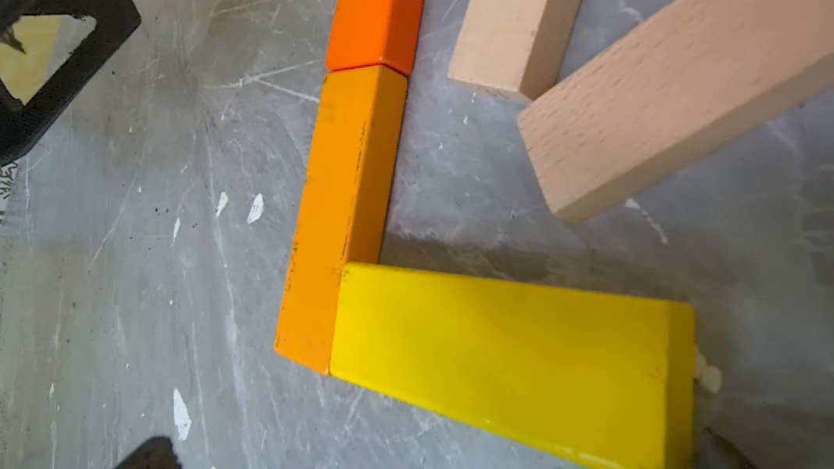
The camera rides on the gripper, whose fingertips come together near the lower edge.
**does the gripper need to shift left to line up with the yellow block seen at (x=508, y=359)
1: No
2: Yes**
1

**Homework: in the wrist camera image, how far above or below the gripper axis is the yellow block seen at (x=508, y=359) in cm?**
Up: 0.3 centimeters.

